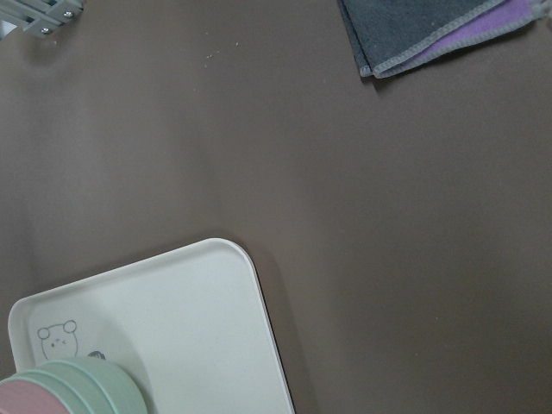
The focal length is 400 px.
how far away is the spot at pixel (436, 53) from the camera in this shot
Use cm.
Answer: 26.5 centimeters
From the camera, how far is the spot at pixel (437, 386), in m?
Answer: 0.275 meters
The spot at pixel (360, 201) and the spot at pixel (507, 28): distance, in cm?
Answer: 14.4 centimeters
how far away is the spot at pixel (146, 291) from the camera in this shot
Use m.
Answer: 0.369 meters
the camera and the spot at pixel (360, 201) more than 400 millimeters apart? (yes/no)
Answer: no
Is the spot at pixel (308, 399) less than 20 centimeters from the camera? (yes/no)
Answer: no
